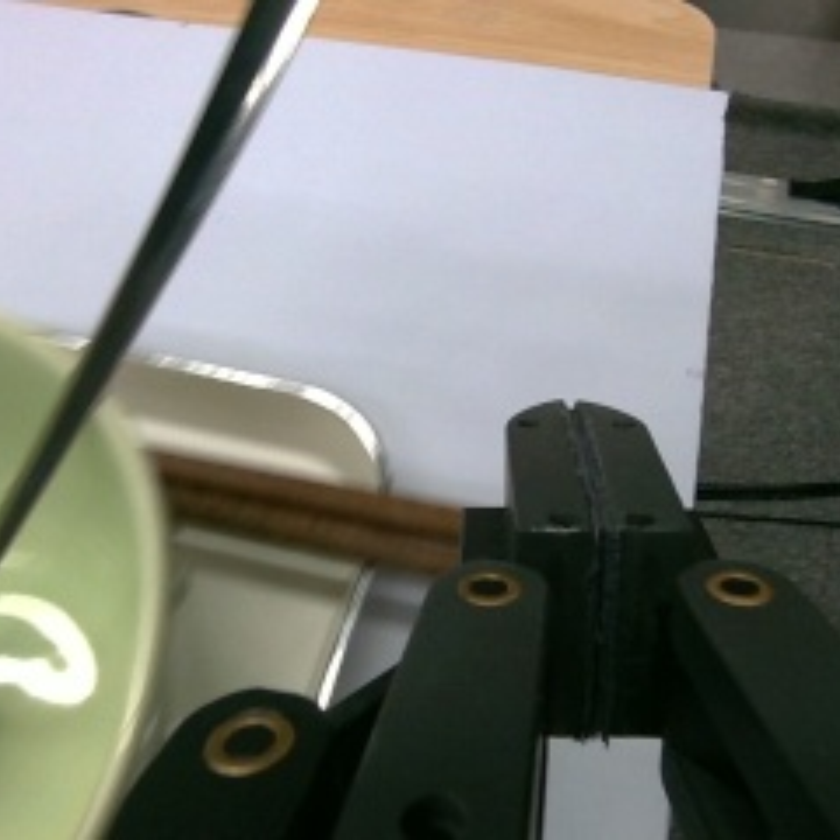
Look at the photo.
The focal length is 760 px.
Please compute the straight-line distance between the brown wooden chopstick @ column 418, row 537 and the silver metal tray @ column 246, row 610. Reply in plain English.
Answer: They're about 42 millimeters apart.
